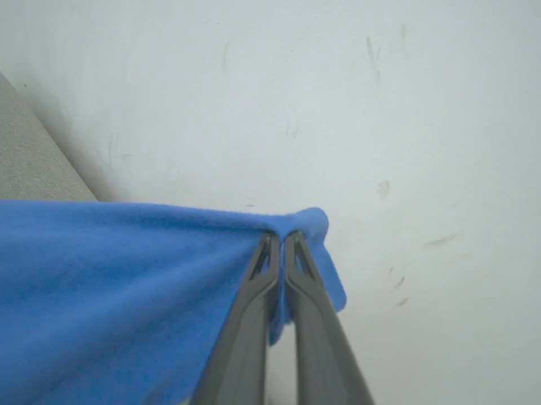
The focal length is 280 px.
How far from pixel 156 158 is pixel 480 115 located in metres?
0.355

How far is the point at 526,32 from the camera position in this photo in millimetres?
146

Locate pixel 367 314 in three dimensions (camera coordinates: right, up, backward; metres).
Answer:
(0.098, -0.114, -0.277)

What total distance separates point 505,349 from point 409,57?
24.3cm

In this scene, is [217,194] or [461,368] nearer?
[461,368]

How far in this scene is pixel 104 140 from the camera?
1.417 feet

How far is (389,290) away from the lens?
10.03 inches

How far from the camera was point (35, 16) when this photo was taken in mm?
427

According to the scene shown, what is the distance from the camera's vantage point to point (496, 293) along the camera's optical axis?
0.203 metres

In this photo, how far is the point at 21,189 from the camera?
0.313 metres

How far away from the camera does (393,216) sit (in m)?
0.228

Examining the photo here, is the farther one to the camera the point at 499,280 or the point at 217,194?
the point at 217,194

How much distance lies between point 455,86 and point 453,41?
27 millimetres

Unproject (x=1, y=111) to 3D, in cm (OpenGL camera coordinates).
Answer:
(-34.9, 11.9, -35.9)

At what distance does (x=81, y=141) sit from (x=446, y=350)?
1.893ft

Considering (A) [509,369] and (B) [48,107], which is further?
(B) [48,107]

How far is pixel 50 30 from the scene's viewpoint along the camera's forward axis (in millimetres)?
415

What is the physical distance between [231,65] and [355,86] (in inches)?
4.84

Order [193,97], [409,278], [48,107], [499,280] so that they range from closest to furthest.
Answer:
1. [499,280]
2. [409,278]
3. [193,97]
4. [48,107]

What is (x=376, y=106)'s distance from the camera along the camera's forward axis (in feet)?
0.677

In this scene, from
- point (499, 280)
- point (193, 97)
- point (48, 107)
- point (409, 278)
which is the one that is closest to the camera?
point (499, 280)

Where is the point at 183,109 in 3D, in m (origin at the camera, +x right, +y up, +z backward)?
(-0.099, 0.106, -0.319)

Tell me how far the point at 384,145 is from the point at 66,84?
0.490 m
